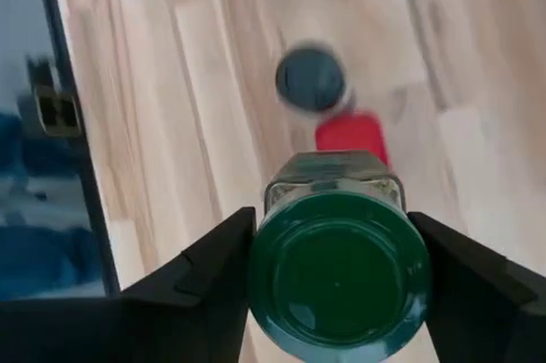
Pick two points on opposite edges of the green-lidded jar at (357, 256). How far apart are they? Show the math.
Physical span ≈ 4.1 cm
Edge pixels: (250, 256), (427, 256)
Span in the image = 427 - 250 = 177 px
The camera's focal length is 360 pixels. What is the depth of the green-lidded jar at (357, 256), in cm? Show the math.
Depth = focal length · physical span / span in the image = 360 · 4.1 / 177 = 8.3 cm
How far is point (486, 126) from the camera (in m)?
0.309
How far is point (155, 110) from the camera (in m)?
0.386
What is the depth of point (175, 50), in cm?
38.0
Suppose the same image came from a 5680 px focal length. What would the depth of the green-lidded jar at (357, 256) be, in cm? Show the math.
Depth = focal length · physical span / span in the image = 5680 · 4.1 / 177 = 131.6 cm
